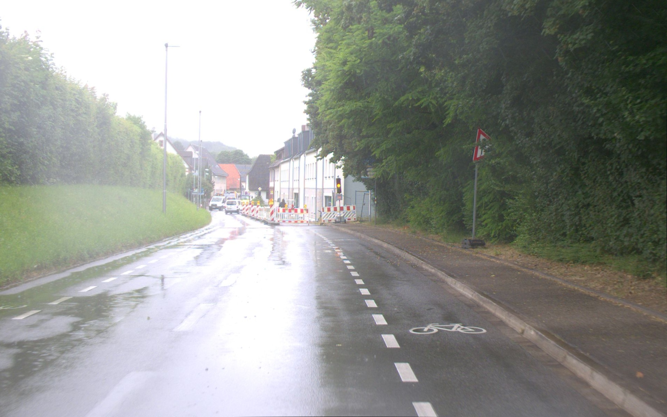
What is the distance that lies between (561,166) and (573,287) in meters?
4.46

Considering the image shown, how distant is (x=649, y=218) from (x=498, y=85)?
312 inches

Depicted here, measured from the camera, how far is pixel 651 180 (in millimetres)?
16921

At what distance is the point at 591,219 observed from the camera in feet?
69.4

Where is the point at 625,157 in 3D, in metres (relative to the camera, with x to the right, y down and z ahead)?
(4.55, -0.73, 18.44)

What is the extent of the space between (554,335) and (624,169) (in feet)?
24.8

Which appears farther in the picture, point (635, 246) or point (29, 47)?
point (29, 47)

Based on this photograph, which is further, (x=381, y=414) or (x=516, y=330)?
(x=516, y=330)

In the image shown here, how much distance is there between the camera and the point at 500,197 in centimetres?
2988

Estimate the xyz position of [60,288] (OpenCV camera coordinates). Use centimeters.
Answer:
(-516, 160, 2270)

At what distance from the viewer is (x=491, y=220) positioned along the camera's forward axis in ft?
106

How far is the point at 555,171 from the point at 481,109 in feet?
15.1

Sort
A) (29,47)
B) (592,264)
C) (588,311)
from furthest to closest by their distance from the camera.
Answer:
(29,47)
(592,264)
(588,311)

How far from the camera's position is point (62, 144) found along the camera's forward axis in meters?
38.5

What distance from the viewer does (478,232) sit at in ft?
115

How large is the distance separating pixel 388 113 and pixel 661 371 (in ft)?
84.8

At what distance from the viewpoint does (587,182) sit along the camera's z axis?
68.6ft

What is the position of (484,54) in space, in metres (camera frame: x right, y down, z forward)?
(2.60, -2.52, 20.24)

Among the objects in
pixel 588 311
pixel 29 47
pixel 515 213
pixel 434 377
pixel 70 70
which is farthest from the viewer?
pixel 70 70

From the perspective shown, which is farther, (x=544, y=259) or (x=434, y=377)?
(x=544, y=259)

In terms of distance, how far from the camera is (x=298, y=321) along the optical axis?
13.8m

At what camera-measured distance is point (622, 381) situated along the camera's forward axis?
8.89 metres

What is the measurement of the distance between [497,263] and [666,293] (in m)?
7.69
